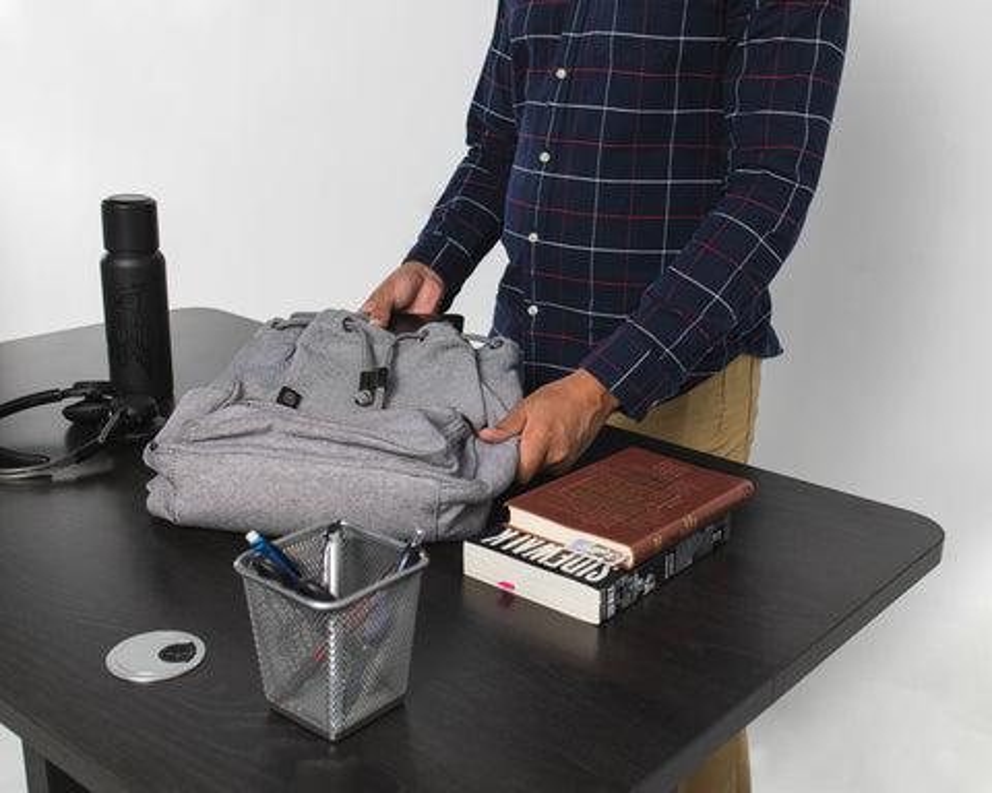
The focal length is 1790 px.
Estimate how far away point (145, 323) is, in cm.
160.7
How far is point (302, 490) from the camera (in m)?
1.295
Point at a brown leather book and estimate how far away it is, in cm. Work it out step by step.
Pixel: (627, 504)
Edge pixels: (509, 519), (753, 490)
Size in the image = √((753 − 509)² + (519 − 490)²) = 246 px
Real size ≈ 18.0 cm
Depth = focal length × real size / size in the image = 1790 × 18.0 / 246 = 131.0 cm
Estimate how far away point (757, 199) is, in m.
1.564
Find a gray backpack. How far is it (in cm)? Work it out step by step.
Pixel: (344, 430)
Edge pixels: (145, 459), (509, 409)
Size in the image = √((509 − 145)² + (459 − 409)²) = 367 px
Real size ≈ 27.0 cm
Depth = focal length × real size / size in the image = 1790 × 27.0 / 367 = 131.7 cm
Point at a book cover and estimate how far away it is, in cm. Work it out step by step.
Pixel: (579, 571)
Edge pixels: (466, 573), (728, 537)
Size in the image = √((728 − 466)² + (573 − 537)²) = 264 px
Real size ≈ 18.4 cm
Depth = focal length × real size / size in the image = 1790 × 18.4 / 264 = 124.8 cm
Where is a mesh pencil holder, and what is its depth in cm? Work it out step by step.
Pixel: (335, 632)
Edge pixels: (323, 736), (346, 523)
Size in the image = √((346 − 323)² + (736 − 523)²) = 214 px
Real size ≈ 13.1 cm
Depth = focal length × real size / size in the image = 1790 × 13.1 / 214 = 109.6 cm
